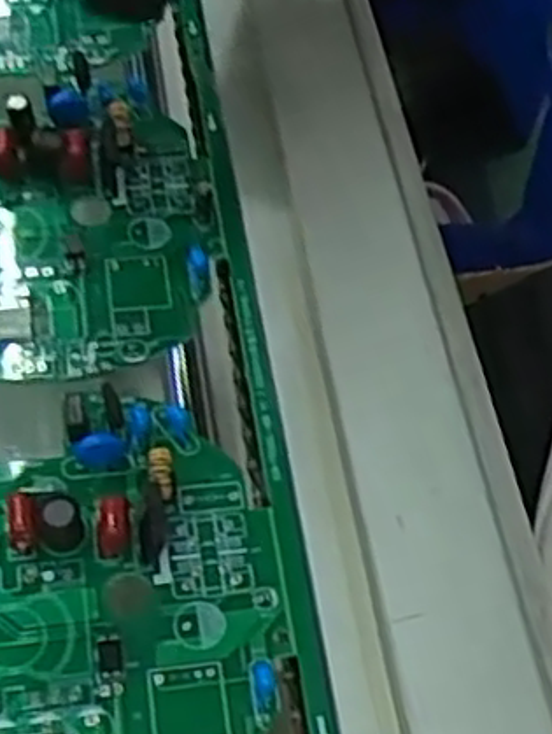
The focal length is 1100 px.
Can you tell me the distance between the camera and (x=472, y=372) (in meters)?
0.247

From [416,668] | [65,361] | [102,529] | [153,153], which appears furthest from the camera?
[153,153]

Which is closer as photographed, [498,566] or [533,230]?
[498,566]

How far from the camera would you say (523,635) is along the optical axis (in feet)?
0.690

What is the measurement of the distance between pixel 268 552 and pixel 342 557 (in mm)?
18

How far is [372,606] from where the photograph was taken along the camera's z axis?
0.214 meters

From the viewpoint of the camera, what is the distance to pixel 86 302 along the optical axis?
0.869 feet

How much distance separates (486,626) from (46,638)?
0.284ft

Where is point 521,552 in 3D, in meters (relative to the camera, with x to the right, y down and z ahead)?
(0.050, 0.038, 0.221)

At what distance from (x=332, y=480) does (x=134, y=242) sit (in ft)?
0.275

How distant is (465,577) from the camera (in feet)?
0.712

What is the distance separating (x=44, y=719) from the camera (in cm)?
20.5

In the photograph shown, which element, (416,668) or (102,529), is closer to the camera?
(416,668)

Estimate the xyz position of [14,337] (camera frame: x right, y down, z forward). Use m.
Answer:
(-0.060, -0.007, 0.255)

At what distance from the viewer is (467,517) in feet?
0.734

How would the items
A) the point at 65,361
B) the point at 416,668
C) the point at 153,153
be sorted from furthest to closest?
the point at 153,153 > the point at 65,361 > the point at 416,668

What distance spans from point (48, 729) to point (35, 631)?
0.79 inches

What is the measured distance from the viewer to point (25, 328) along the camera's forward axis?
25.5 cm

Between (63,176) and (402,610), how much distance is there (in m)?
0.143

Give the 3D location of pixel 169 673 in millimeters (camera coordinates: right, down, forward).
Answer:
(-21, 60, 213)

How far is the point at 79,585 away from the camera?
0.222m

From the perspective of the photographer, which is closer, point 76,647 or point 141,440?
point 76,647
